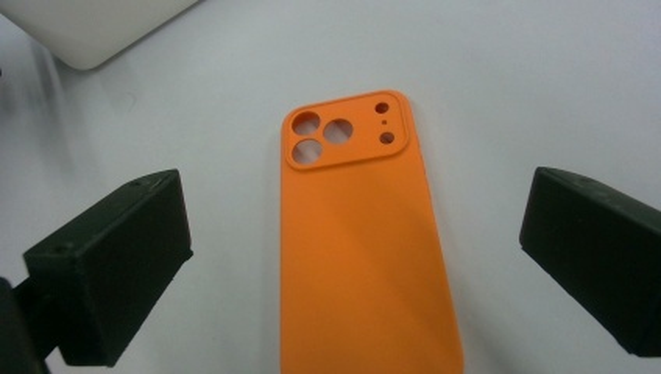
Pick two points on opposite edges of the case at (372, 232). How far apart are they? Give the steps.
Physical size ≈ 7.4 cm
Opposite edges: (281, 232), (437, 232)
Apparent size = 437 − 281 = 156 px
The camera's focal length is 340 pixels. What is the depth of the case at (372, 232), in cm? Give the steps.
Depth = focal length × physical size ÷ apparent size = 340 × 7.4 ÷ 156 = 16.1 cm
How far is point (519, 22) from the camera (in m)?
0.208
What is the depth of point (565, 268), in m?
0.078
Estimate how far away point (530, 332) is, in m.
0.135
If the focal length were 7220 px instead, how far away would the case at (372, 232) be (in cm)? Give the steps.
Depth = focal length × physical size ÷ apparent size = 7220 × 7.4 ÷ 156 = 342.5 cm
